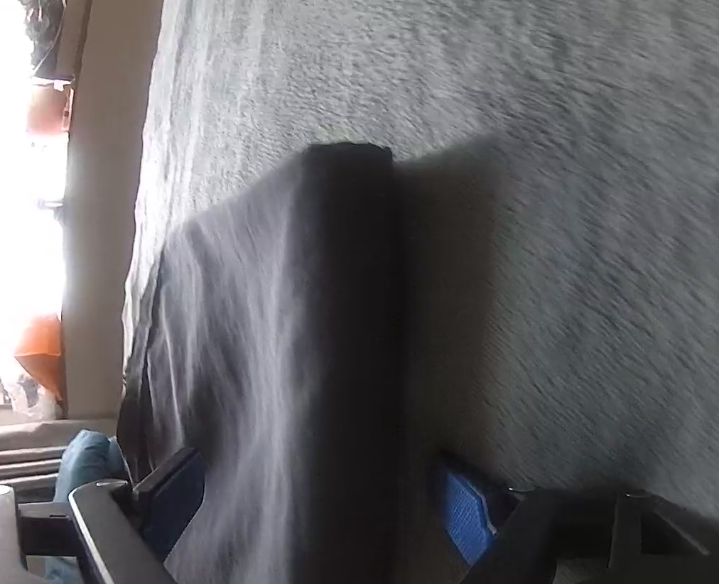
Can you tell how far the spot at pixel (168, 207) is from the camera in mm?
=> 503
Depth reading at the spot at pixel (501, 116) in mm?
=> 127
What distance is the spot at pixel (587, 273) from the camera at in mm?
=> 106
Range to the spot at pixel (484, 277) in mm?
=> 133
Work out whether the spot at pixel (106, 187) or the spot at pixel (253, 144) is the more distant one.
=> spot at pixel (106, 187)
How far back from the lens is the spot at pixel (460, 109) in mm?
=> 141
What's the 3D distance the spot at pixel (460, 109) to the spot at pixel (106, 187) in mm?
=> 1388
